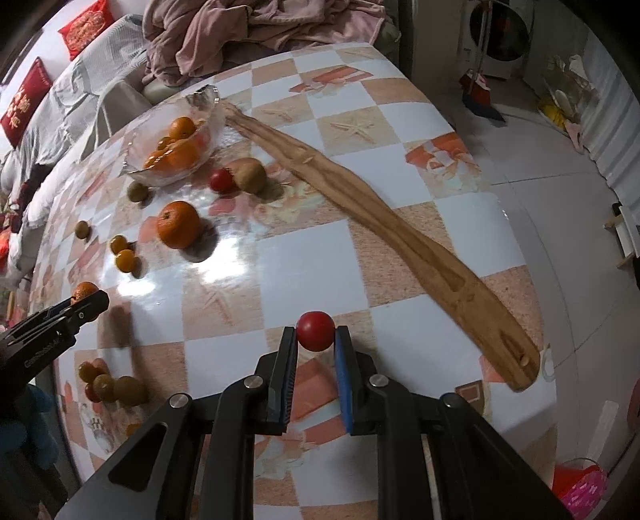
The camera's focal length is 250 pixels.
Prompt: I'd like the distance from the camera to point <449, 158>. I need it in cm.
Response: Around 16.7 centimetres.

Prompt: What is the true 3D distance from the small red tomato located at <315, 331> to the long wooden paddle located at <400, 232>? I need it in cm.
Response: Around 8.0 centimetres, point to point.

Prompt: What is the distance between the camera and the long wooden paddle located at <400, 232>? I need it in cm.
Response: Roughly 14.4 centimetres from the viewpoint.

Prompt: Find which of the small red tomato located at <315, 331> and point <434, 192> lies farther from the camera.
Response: The farther one is point <434, 192>.

